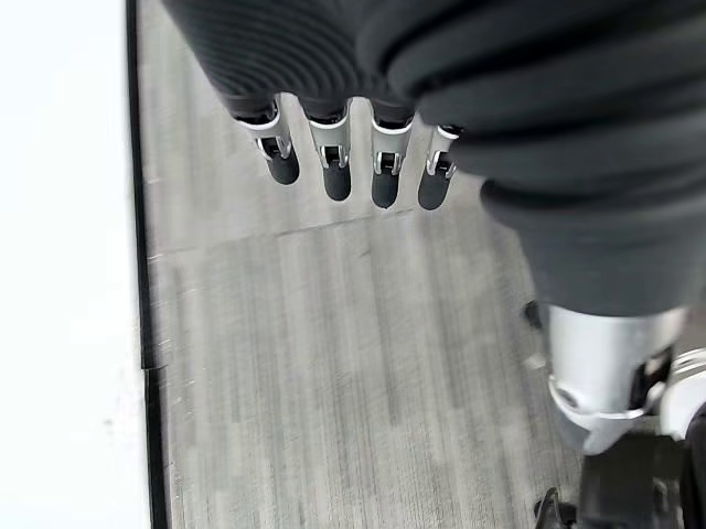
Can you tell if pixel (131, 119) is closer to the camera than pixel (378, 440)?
no
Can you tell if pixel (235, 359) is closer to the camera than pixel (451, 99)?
no
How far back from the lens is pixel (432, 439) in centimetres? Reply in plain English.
Roughly 69.1 cm.
